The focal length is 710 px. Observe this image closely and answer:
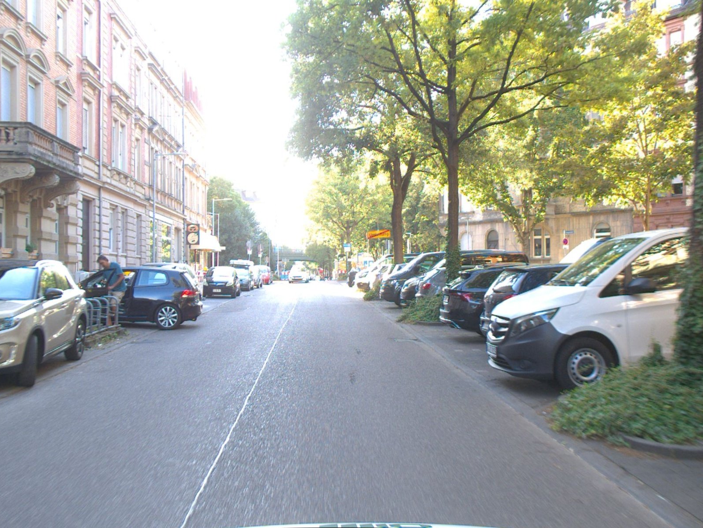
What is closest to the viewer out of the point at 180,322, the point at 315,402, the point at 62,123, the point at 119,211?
the point at 315,402

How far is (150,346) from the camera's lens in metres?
13.9

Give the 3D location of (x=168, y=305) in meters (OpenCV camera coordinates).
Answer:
(-4.47, 0.97, 17.24)

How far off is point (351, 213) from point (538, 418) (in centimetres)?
6366

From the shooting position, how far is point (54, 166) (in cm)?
2127

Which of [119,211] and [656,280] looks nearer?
[656,280]

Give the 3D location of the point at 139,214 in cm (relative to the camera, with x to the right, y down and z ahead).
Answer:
(-1107, -244, 3672)

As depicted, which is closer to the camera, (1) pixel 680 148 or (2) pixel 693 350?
(2) pixel 693 350

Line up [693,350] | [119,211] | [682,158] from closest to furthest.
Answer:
[693,350], [682,158], [119,211]

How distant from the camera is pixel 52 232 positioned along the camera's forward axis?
24.4 m

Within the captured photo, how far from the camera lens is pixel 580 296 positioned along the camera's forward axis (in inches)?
327

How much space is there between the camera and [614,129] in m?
25.6

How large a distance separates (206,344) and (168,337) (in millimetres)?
2176

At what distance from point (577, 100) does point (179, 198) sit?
34.5 metres

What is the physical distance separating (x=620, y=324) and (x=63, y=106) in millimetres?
23549

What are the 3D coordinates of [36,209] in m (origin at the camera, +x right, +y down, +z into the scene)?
(-10.38, -1.70, 23.17)

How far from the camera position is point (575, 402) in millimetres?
7062

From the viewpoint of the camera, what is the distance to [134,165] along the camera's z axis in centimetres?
3511

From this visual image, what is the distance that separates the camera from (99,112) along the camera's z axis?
29.9 metres

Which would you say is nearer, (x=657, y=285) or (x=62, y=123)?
(x=657, y=285)

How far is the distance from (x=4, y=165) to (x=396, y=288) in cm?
1325

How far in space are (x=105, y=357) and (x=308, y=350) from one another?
3548mm

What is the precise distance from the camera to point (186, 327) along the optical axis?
1809 centimetres
